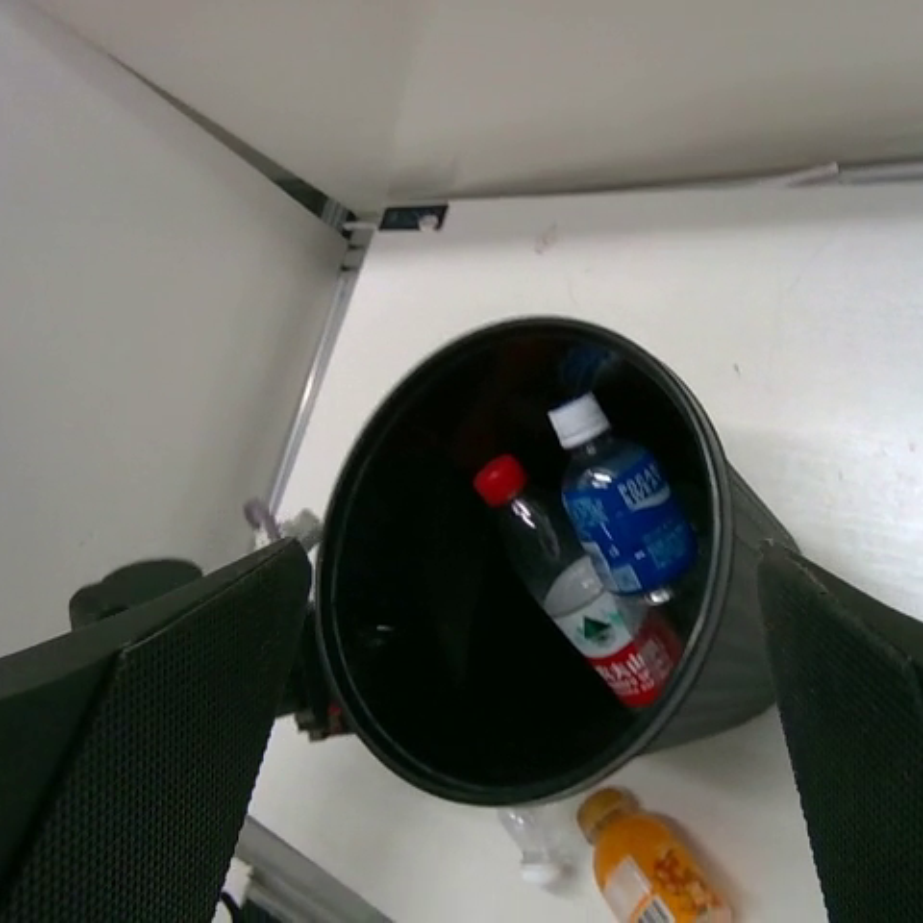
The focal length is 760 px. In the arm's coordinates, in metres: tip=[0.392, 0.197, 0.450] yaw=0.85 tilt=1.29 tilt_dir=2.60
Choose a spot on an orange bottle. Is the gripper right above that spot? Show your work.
Orange bottle: pixel (648, 875)
Where the gripper would land: (893, 694)
Error right in the image: about -0.153 m
Error up in the image: about -0.113 m
Image right, in the arm's axes = (cos(yaw), sin(yaw)) = (cos(0.85), sin(0.85)) = (0.660, 0.751)
Image up, in the arm's axes = (-sin(yaw), cos(yaw)) = (-0.751, 0.660)
Move = error right * image right + error up * image up = -0.153 * (0.660, 0.751) + (-0.113) * (-0.751, 0.660) = (-0.016, -0.189) m
Target = tip + move = (0.392, 0.197) + (-0.016, -0.189) = (0.376, 0.008) m
Distance to move = sqrt((-0.016)^2 + (-0.189)^2) = 0.190 m
Lined up (within 0.02 m)? 0.190 >= 0.02, so no
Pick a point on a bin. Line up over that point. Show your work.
Bin: pixel (456, 681)
Where the gripper would land: (893, 694)
Error right in the image: about -0.213 m
Error up in the image: about 0.001 m
Image right, in the arm's axes = (cos(yaw), sin(yaw)) = (cos(0.85), sin(0.85)) = (0.660, 0.751)
Image up, in the arm's axes = (-sin(yaw), cos(yaw)) = (-0.751, 0.660)
Move = error right * image right + error up * image up = -0.213 * (0.660, 0.751) + 0.001 * (-0.751, 0.660) = (-0.141, -0.159) m
Target = tip + move = (0.392, 0.197) + (-0.141, -0.159) = (0.251, 0.038) m
Distance to move = sqrt((-0.141)^2 + (-0.159)^2) = 0.213 m
Lined up before moving (within 0.02 m)? 0.213 >= 0.02, so no
